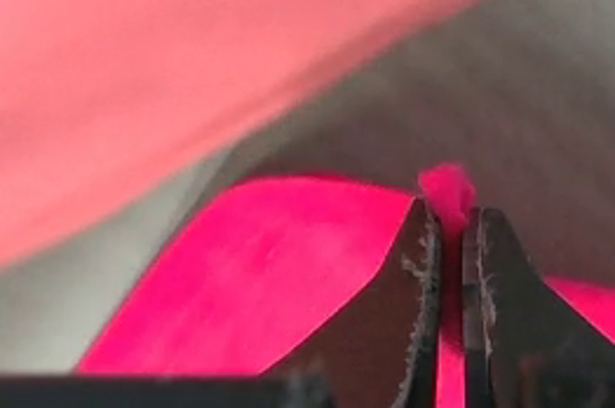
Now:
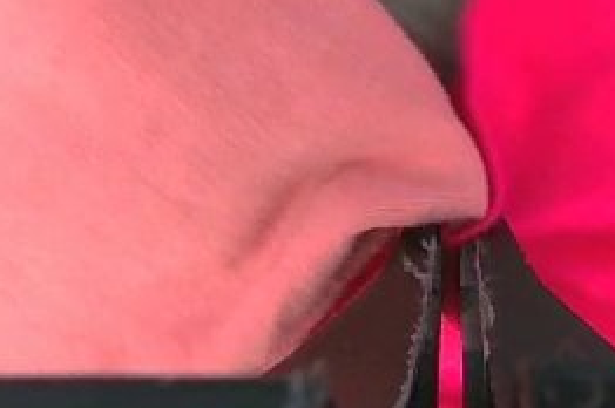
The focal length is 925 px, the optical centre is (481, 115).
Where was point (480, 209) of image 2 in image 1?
moved
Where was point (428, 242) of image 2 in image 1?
on the gripper
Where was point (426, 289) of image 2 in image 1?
on the gripper
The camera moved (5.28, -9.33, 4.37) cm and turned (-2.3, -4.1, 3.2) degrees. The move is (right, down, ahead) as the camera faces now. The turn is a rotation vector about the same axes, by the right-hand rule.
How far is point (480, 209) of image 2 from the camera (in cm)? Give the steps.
Same point in image 1: it moved, so can't triangulate
Estimated depth ≈ 14.1 cm
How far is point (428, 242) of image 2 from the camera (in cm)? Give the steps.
Same point in image 1: it moves with the camera, so can't triangulate
Estimated depth ≈ 12.6 cm
